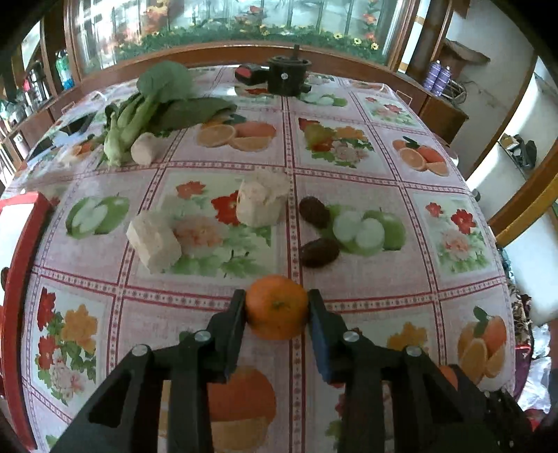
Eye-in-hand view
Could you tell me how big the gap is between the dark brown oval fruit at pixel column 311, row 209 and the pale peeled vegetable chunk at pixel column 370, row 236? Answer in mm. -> approx. 27 millimetres
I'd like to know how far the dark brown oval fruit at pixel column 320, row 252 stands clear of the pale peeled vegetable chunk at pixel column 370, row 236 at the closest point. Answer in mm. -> approx. 26 millimetres
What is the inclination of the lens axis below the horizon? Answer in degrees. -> approx. 57°
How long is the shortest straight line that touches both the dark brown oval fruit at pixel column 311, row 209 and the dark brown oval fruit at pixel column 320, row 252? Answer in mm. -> approx. 18 millimetres
